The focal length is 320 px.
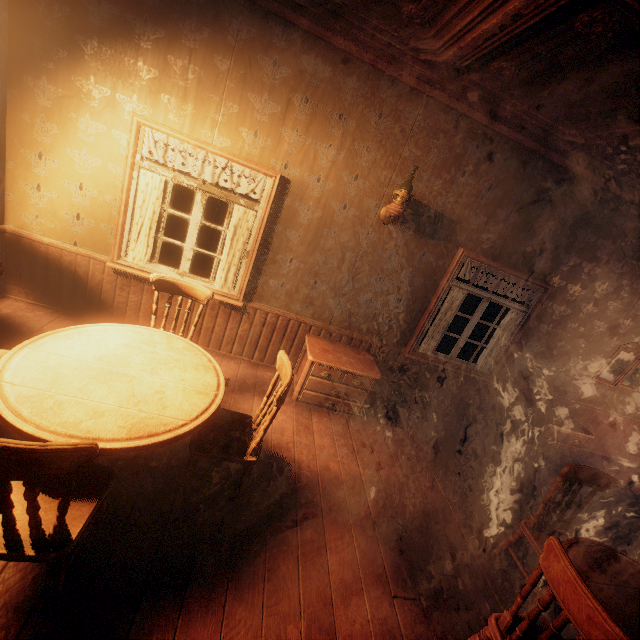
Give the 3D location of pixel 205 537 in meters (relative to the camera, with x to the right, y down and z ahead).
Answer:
(-0.82, 1.55, 2.29)

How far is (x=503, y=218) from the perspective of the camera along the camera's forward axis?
13.4 ft

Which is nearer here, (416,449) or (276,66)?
(276,66)

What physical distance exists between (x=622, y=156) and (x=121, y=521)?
19.0 feet

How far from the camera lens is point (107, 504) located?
2244 millimetres

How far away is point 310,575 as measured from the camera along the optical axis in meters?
2.31

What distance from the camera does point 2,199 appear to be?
3426 millimetres

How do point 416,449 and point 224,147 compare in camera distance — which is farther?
point 416,449

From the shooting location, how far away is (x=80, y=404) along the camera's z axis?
1940 millimetres

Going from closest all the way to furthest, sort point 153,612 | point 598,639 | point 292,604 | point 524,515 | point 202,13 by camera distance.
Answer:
point 598,639 → point 153,612 → point 292,604 → point 202,13 → point 524,515

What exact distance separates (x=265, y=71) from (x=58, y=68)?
1966 millimetres

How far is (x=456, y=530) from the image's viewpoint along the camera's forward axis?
125 inches

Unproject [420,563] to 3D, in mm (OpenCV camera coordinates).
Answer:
(853, 2067, 2717)

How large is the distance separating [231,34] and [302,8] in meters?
0.72

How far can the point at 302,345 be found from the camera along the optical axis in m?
4.50

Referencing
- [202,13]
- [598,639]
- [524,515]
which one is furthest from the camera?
[524,515]

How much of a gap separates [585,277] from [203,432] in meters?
5.33

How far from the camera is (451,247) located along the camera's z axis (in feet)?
13.7

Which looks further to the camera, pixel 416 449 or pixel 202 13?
pixel 416 449

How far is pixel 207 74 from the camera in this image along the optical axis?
3.20 metres

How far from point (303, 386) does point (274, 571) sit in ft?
6.55

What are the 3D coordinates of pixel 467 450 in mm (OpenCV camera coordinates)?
(2090, 1849, 4535)

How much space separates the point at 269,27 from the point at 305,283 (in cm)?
261
